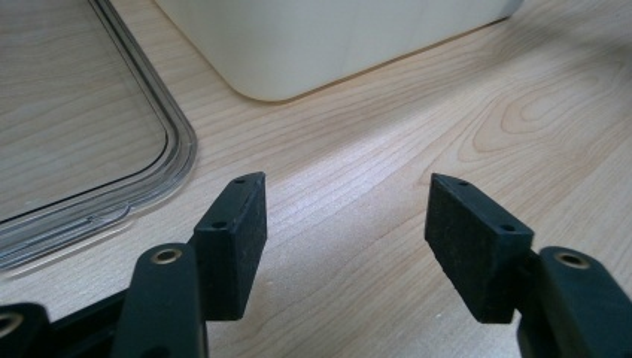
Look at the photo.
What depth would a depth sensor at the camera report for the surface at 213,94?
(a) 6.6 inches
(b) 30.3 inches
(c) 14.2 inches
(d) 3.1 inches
a
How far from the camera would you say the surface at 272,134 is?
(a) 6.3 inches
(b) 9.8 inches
a
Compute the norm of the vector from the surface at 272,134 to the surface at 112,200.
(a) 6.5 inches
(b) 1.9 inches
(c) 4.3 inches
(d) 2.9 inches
d
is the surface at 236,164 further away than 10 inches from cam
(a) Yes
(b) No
b
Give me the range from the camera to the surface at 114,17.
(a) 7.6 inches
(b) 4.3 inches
a
